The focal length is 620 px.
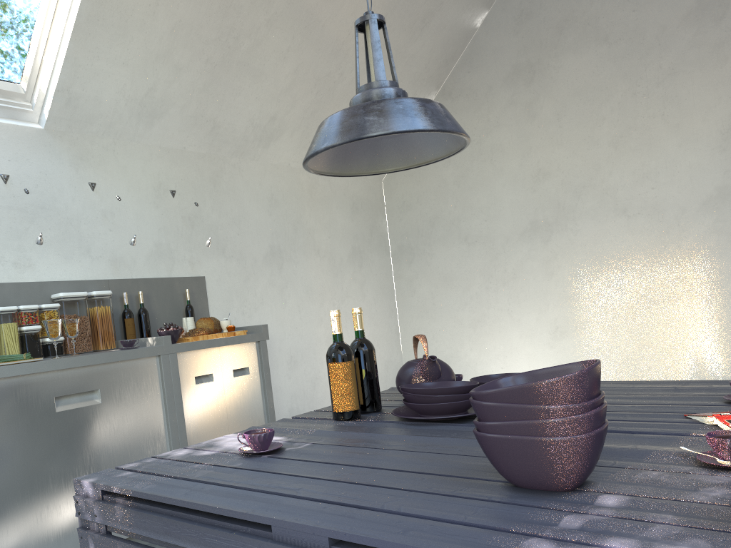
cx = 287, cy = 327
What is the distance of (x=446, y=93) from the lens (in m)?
5.60

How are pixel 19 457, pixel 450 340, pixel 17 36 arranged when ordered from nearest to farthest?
pixel 19 457, pixel 17 36, pixel 450 340

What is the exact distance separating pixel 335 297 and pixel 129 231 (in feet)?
6.82

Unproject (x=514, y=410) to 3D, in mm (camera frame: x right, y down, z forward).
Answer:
(373, 138, 1033)

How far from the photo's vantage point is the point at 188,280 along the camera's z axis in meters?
4.27

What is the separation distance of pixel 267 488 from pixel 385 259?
500 cm

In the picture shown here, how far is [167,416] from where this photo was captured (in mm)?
3402

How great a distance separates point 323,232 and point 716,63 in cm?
303

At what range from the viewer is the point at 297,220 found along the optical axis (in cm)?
516

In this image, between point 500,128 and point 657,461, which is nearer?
point 657,461

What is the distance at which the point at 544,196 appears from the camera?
201 inches

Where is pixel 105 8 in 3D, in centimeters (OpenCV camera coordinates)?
(-96, -170, 333)

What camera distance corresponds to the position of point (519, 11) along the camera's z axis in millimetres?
5107

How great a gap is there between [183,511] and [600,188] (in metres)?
4.65

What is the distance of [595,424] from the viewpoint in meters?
1.01

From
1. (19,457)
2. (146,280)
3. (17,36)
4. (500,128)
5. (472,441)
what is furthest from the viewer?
(500,128)

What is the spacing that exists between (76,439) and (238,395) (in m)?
1.08

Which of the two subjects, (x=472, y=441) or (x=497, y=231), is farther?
(x=497, y=231)

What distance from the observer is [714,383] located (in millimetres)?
1910

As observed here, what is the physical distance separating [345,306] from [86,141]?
2.63m

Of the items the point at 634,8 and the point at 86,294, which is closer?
the point at 86,294

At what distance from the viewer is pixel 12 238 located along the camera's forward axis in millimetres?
3418

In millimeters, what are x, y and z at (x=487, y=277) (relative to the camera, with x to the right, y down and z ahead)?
(1757, -435, 5503)
